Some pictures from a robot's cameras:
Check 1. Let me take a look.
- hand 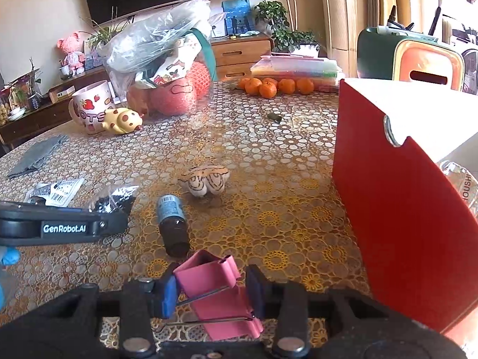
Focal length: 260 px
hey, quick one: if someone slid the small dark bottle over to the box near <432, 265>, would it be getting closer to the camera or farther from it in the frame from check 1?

closer

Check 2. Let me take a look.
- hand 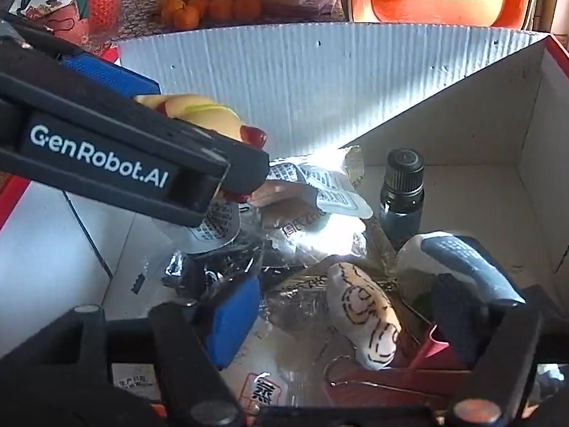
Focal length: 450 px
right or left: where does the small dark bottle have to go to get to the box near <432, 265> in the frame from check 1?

right

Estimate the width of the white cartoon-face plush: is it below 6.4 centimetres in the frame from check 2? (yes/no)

yes

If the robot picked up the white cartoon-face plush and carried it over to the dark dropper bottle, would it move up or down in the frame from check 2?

up

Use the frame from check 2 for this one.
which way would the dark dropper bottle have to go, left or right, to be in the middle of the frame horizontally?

left

